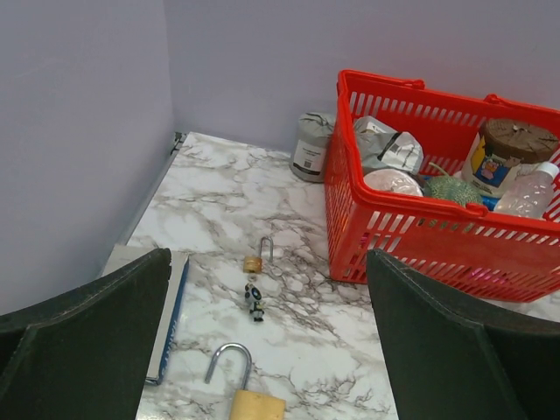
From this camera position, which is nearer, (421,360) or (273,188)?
(421,360)

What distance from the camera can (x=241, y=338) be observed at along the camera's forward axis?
0.50 m

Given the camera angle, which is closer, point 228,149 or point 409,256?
point 409,256

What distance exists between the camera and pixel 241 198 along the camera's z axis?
27.00 inches

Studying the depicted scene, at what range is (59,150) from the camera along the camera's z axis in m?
0.41

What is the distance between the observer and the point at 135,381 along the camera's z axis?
114mm

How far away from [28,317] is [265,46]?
2.158ft

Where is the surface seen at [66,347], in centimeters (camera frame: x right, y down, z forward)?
(-5.0, 3.1, 7.9)

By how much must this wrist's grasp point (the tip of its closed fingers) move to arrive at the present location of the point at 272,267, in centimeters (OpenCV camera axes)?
(-1.1, 7.2, 44.0)

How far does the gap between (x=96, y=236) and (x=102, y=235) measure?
1.9 cm

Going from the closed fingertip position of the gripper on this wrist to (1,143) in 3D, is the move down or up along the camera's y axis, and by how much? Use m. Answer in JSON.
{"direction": "up", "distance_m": 0.087}

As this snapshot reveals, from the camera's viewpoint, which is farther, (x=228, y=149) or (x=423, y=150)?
(x=228, y=149)

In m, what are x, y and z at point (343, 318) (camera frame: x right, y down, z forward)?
(0.098, 0.166, 0.548)

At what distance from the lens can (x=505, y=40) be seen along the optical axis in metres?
0.58

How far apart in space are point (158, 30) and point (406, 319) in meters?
0.68

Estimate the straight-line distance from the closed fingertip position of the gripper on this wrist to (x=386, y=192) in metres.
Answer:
0.28

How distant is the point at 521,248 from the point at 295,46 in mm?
501

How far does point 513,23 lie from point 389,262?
64.7 centimetres

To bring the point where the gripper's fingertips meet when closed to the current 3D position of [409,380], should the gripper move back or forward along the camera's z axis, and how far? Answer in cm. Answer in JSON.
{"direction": "back", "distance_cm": 4.7}

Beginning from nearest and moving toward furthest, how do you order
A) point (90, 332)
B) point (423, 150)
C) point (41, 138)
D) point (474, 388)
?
point (474, 388) → point (90, 332) → point (41, 138) → point (423, 150)

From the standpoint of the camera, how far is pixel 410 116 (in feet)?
2.11

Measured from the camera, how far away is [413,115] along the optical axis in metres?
0.64

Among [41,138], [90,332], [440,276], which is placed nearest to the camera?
[90,332]

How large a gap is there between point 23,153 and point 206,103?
44.4cm

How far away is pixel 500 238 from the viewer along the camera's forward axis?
0.46 meters

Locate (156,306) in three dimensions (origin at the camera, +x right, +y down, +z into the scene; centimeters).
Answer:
(-4.9, 3.6, 13.3)

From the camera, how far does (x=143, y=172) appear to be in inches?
26.15
